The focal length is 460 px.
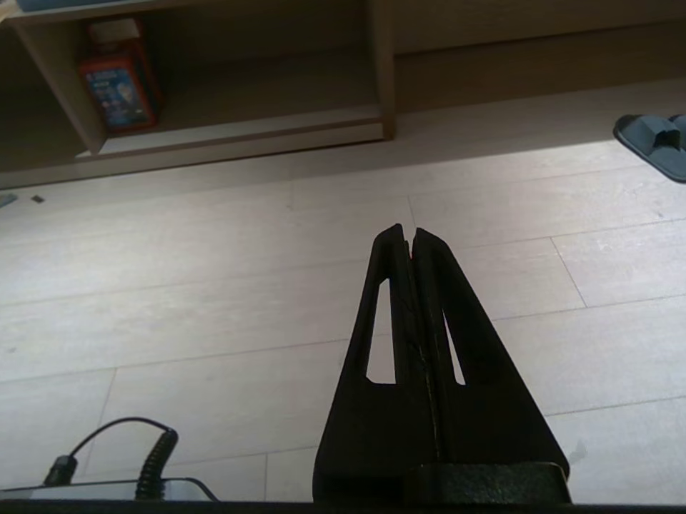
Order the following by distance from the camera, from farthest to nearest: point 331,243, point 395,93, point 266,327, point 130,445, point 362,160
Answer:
1. point 395,93
2. point 362,160
3. point 331,243
4. point 266,327
5. point 130,445

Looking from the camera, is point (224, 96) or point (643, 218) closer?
point (643, 218)

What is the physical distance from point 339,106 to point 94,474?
1030 mm

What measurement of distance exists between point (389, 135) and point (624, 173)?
611 millimetres

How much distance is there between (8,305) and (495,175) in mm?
1156

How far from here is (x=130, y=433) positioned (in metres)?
0.800

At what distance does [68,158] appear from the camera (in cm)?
130.4

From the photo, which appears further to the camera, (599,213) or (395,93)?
(395,93)

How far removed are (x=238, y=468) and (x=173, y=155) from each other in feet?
2.907

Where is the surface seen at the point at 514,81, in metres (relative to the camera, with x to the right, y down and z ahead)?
(0.548, -0.560, 1.434)

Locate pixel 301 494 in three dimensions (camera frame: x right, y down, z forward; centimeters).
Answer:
(-5.9, 34.8, 67.9)

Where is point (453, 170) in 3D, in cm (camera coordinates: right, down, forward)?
(28.7, -22.4, 117.5)

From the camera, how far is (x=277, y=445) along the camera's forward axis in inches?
29.60

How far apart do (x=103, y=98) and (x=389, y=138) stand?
2.564ft

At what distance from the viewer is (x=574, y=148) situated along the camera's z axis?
117.7 centimetres

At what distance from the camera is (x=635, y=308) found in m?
0.828

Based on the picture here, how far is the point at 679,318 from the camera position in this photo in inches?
31.53

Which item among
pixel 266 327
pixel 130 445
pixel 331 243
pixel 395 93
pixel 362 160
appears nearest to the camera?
pixel 130 445

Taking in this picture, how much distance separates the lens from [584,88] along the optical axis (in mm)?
1360

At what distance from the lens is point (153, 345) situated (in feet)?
3.013

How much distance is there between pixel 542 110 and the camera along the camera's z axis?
51.42 inches

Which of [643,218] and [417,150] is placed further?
[417,150]

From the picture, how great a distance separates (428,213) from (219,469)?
0.682m
